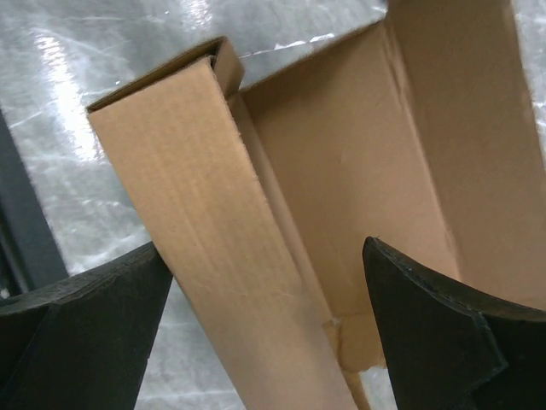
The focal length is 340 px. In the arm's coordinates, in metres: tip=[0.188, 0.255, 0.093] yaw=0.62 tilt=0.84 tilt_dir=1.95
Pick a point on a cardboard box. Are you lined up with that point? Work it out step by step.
Cardboard box: pixel (251, 245)
Going straight down, the gripper lands at: (267, 244)
Offset right in the image: about -0.012 m
Offset up in the image: about 0.005 m
Image right, in the arm's axes = (cos(yaw), sin(yaw)) = (cos(0.62), sin(0.62)) = (0.814, 0.581)
Image up, in the arm's axes = (-sin(yaw), cos(yaw)) = (-0.581, 0.814)
Move = offset right * image right + offset up * image up = -0.012 * (0.814, 0.581) + 0.005 * (-0.581, 0.814) = (-0.013, -0.003) m
New position = tip + move = (0.188, 0.255) + (-0.013, -0.003) = (0.175, 0.252) m
Length of the move = sqrt((-0.013)^2 + (-0.003)^2) = 0.013 m
Lined up (within 0.02 m)? 0.013 < 0.02, so yes
